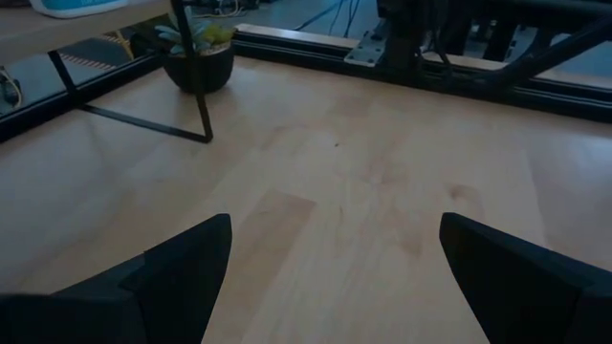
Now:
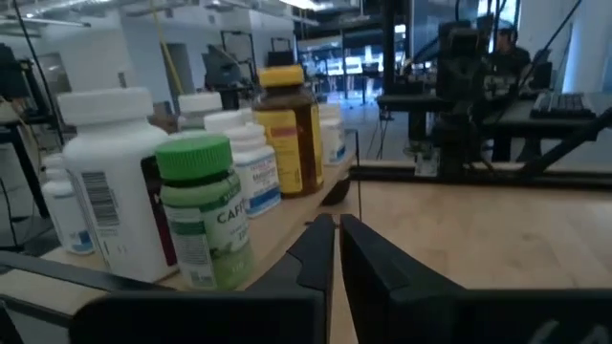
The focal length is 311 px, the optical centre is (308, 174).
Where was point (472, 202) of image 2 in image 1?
[408, 116]
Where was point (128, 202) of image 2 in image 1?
out of view
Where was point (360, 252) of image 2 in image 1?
on the gripper
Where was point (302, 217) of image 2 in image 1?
out of view
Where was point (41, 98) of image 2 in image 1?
out of view
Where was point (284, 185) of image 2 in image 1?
out of view
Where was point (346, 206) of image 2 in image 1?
[219, 101]
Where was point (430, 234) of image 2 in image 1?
[310, 167]
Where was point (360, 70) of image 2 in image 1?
out of view
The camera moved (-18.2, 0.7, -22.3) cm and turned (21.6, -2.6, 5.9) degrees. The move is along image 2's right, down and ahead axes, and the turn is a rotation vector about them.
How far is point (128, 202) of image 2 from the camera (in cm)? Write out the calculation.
Same point in image 1: out of view, so can't triangulate
Estimated depth: about 19.3 cm
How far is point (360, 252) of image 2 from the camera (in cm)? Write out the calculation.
Same point in image 1: it moves with the camera, so can't triangulate
Estimated depth: about 7.6 cm
